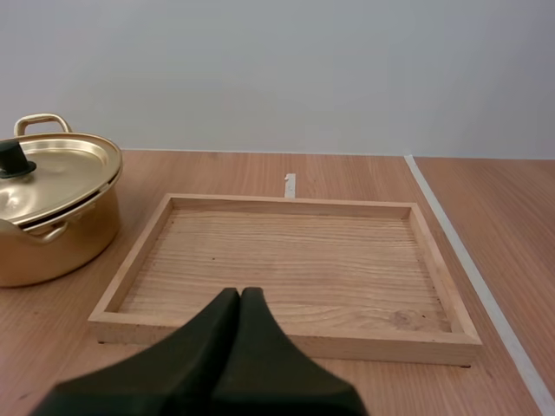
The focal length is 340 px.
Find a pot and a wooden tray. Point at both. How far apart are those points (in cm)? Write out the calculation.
Pot: pixel (58, 199), depth ≈ 26.3 cm
Wooden tray: pixel (353, 276), depth ≈ 27.9 cm
Gap across the image ≈ 24.5 cm
Depth gap = 27.9 − 26.3 = 1.6 cm
Straight-line distance = √(gap across the image² + depth gap²) = √(24.5² + 1.6²) = 24.6 cm
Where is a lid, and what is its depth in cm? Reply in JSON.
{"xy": [75, 164], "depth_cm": 30.9}
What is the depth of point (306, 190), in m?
0.403
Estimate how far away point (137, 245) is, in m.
0.288
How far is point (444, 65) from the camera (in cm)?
40.2
